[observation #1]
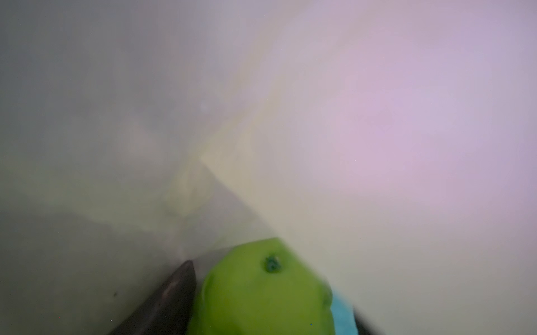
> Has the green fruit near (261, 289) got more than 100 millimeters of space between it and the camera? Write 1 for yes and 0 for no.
0
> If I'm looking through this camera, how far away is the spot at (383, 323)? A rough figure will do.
66 millimeters.
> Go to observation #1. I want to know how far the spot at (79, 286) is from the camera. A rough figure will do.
61 millimeters.
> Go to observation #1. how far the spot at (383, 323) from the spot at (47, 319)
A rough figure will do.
106 millimeters.
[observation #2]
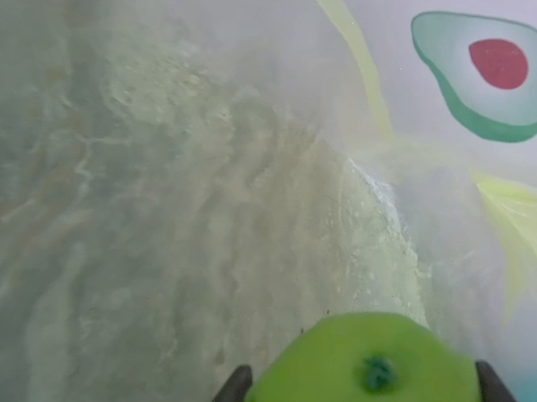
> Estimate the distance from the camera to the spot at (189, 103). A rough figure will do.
171 millimeters.
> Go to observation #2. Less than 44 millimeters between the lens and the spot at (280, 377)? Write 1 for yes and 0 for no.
0
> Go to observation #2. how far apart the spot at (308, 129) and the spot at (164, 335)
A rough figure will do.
103 millimeters.
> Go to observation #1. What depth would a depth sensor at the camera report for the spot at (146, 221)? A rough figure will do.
77 millimeters.
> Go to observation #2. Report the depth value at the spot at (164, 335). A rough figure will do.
160 millimeters.
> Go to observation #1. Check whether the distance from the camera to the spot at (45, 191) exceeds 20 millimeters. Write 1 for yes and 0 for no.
1
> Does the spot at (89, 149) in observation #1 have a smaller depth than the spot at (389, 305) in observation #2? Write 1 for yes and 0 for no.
1
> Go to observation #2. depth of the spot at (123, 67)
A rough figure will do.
160 millimeters.
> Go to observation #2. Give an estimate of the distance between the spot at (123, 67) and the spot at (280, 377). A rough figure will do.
123 millimeters.
